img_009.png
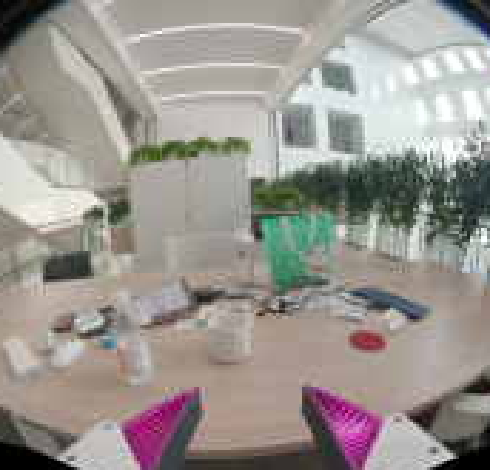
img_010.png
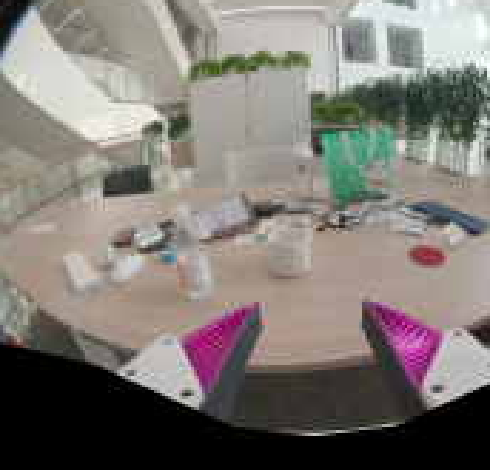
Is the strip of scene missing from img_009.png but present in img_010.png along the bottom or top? Bottom.
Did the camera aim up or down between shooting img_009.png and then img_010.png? Down.
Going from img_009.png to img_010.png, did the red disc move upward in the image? Yes.
